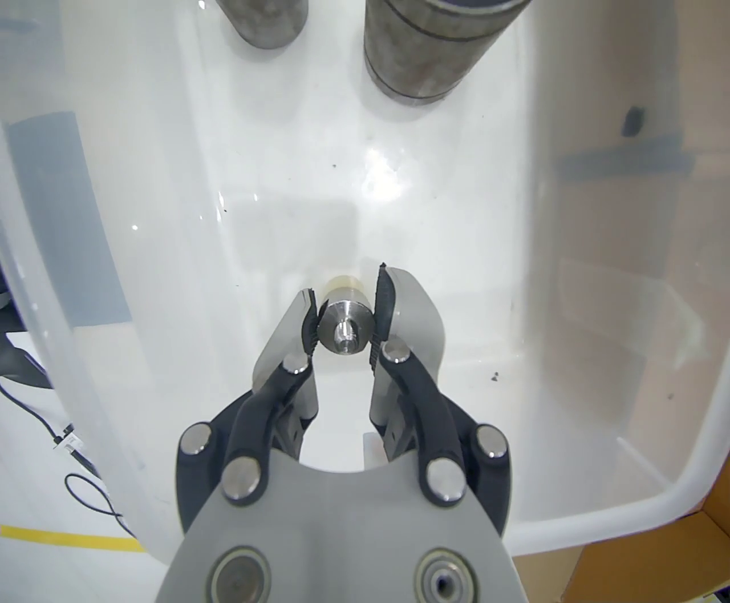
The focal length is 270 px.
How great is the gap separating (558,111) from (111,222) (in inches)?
9.09

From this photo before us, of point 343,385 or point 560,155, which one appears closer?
point 560,155

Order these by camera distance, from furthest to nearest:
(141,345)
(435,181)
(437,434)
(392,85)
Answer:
(141,345), (435,181), (392,85), (437,434)

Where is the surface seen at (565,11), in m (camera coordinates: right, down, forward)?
(0.086, -0.115, 0.097)

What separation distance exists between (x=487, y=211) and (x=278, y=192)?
11.2cm

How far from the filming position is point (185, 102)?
5.05 inches

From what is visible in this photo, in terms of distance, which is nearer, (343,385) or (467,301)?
(467,301)

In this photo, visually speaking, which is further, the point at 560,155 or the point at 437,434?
the point at 560,155

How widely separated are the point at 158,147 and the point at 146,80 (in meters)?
0.03

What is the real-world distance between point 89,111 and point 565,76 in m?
0.23

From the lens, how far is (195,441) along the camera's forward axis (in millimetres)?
67

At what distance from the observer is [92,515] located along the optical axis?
10.06 inches

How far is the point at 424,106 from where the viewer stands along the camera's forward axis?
13.0cm

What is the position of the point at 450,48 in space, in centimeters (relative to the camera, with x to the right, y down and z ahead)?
(2.9, -7.5, 7.9)

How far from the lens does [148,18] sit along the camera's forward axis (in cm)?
11.5

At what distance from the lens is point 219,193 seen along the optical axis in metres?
0.14

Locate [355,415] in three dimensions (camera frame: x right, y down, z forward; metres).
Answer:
(-0.002, 0.086, 0.188)

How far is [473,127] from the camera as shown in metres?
0.13

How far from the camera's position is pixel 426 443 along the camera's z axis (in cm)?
6.4

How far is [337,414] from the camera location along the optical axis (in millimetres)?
188

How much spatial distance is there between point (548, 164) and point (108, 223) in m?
0.23

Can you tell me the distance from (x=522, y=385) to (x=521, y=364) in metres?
0.02

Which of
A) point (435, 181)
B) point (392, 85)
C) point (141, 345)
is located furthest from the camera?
point (141, 345)
